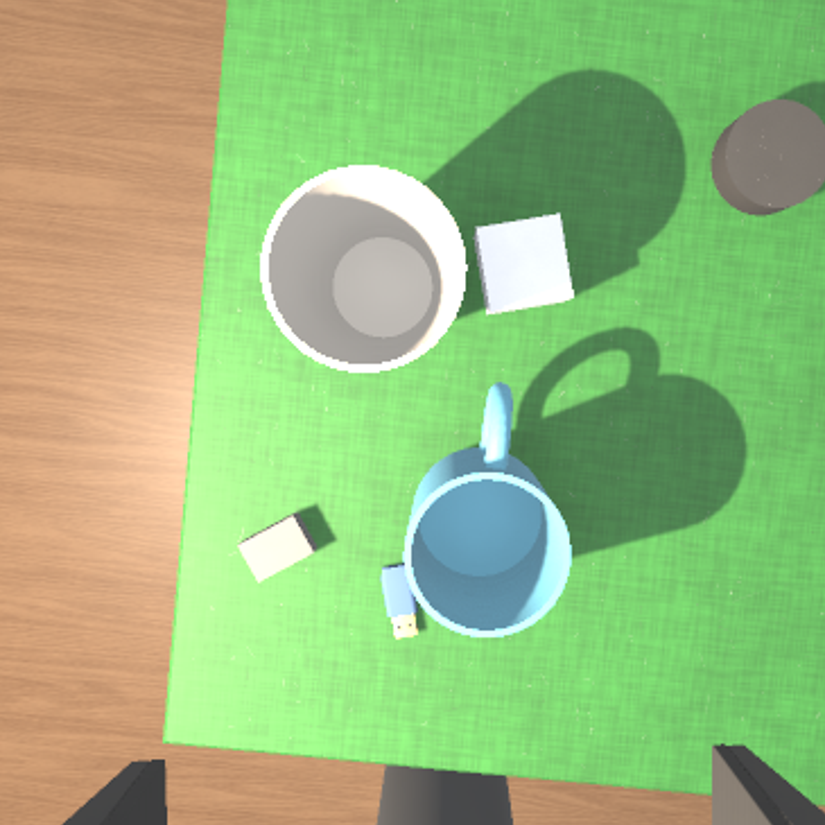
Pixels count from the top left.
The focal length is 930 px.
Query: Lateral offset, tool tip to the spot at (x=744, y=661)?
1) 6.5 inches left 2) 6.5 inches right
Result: 2
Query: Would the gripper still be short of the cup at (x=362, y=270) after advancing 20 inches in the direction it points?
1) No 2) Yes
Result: 1
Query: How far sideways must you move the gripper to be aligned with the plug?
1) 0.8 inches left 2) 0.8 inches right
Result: 1
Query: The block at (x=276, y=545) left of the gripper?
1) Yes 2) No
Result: 1
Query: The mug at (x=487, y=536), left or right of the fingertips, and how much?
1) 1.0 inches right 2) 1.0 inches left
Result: 1
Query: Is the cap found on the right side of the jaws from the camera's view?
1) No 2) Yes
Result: 2
